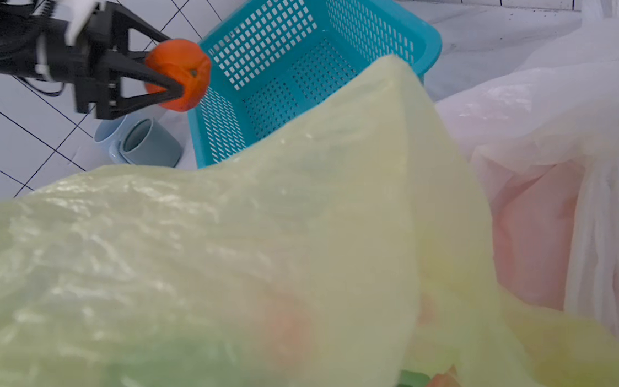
camera to pixel (222,58) distance pls
[a] 58.5 centimetres [b] 120.9 centimetres
Answer: a
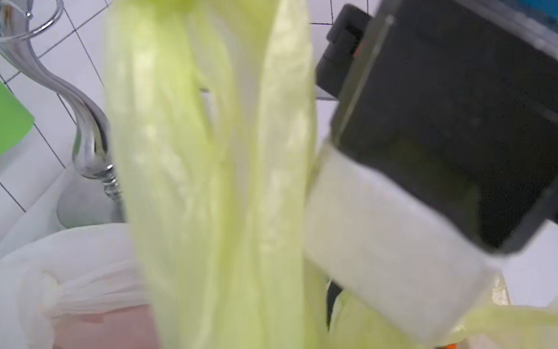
camera to pixel (70,303) distance pls
[a] 74.7 centimetres [b] 35.8 centimetres
Answer: b
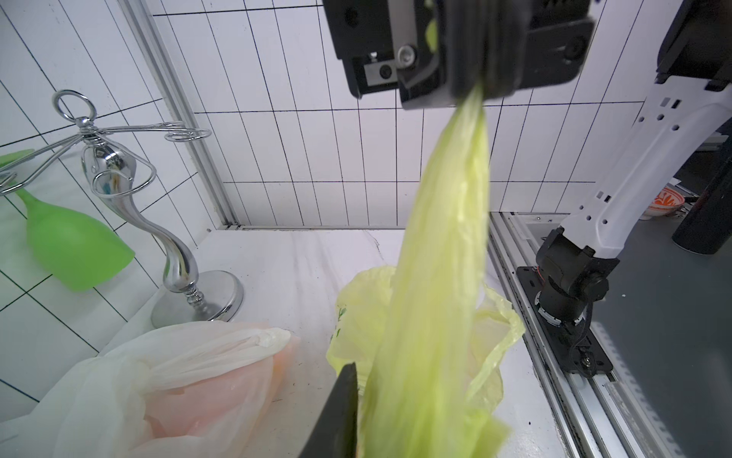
camera to pixel (111,149) distance pls
[a] 15.3 centimetres [b] 67.5 centimetres [c] 7.3 centimetres [d] 32.2 centimetres
Answer: d
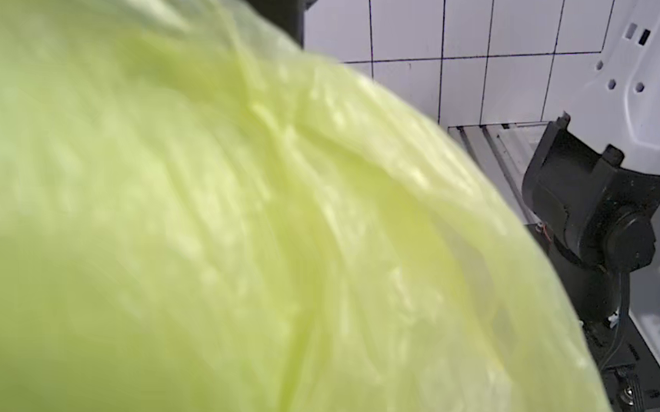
camera to pixel (582,198) distance pls
[a] 30.8 centimetres [b] 7.8 centimetres [c] 61.1 centimetres [d] 15.5 centimetres
Answer: a
